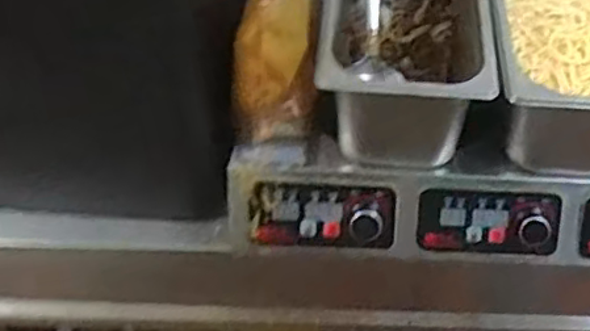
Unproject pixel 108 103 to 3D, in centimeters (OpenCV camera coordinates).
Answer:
(-19.4, -6.7, 82.2)

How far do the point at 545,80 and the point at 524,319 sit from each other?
0.42 meters

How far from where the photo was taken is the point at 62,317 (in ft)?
3.69

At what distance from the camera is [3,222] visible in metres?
0.93

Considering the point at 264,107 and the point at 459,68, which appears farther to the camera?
the point at 459,68

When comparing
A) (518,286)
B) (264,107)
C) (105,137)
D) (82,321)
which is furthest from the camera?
(518,286)

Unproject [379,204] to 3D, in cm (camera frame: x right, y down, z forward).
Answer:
(9.0, 4.1, 79.5)

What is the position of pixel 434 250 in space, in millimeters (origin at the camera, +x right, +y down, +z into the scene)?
(157, 95, 839)

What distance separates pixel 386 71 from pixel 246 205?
226 millimetres

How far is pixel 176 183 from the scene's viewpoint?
2.824 ft

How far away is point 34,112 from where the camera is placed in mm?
851

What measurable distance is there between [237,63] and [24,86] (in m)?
0.24

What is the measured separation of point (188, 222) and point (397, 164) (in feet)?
0.84

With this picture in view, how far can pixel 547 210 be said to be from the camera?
30.72 inches

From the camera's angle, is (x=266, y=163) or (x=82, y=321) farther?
(x=82, y=321)

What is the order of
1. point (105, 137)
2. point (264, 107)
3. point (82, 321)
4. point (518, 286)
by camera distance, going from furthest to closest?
point (518, 286), point (82, 321), point (105, 137), point (264, 107)

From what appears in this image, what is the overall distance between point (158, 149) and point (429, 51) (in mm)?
336

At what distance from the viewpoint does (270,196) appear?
80.9cm

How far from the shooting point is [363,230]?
809 millimetres

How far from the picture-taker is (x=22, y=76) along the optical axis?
82.6 centimetres

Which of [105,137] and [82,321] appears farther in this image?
[82,321]

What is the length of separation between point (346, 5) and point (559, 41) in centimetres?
27.5

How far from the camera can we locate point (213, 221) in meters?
0.89
